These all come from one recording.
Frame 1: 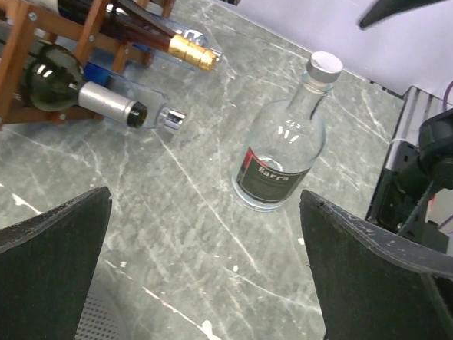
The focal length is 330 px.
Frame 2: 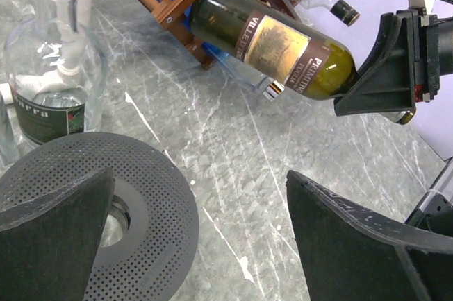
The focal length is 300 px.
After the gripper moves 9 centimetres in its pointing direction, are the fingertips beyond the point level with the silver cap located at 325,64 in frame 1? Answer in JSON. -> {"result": false}
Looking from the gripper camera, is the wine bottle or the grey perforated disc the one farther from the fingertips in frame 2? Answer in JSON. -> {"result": "wine bottle"}
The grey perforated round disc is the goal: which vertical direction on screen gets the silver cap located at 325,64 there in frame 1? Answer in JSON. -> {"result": "down"}
